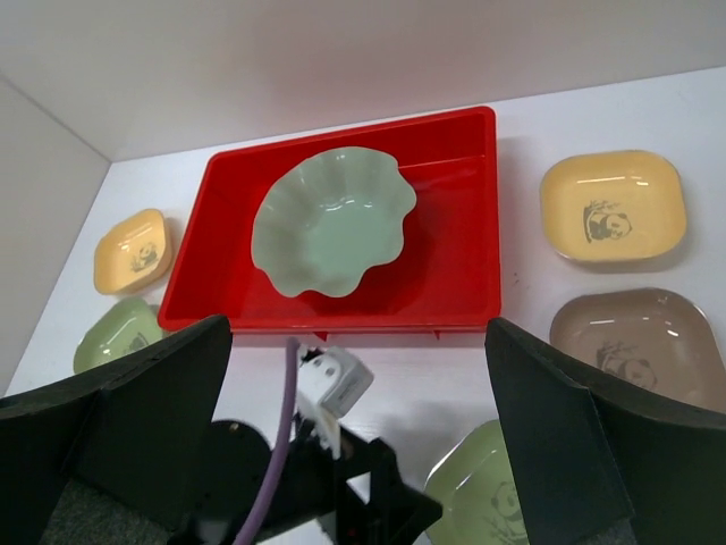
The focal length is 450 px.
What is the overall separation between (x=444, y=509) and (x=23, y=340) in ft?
2.473

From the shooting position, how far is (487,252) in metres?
0.467

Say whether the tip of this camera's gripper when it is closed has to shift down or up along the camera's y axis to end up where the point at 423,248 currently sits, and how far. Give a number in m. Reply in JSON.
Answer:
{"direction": "up", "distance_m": 0.047}

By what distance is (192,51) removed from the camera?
0.642m

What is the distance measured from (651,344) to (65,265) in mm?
944

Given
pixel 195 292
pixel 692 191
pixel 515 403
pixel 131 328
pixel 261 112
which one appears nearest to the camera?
pixel 515 403

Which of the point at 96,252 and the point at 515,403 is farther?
the point at 96,252

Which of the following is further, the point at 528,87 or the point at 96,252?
the point at 96,252

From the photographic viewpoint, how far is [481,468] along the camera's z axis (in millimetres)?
445

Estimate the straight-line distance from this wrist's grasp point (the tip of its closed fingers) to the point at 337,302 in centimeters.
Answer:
44.3

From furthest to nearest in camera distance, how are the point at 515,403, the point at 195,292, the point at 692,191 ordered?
the point at 195,292 → the point at 692,191 → the point at 515,403

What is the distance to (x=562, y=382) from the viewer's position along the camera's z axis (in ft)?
0.291

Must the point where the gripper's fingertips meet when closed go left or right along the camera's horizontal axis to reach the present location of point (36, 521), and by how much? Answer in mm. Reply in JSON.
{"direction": "left", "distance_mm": 46}

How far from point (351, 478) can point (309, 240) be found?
0.369m

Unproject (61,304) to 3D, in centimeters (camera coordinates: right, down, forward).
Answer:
(-55.0, 6.3, 77.8)

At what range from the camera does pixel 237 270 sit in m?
0.672

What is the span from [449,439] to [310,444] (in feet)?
0.648

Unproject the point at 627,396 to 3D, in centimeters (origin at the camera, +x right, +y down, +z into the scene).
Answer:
(4.6, 2.3, 8.0)

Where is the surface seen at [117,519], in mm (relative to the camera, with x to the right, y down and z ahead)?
(-49, 48, 85)

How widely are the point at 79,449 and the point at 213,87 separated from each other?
734 mm

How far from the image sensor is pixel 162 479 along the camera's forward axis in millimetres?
103

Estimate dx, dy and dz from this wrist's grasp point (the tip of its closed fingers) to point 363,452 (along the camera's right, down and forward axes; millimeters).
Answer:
(-1, 114, 174)

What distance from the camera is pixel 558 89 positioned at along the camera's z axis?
0.625m

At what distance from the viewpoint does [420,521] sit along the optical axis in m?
0.363

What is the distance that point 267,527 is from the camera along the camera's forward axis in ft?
0.991

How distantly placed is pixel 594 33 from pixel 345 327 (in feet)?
1.540

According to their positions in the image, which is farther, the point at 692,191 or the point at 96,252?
the point at 96,252
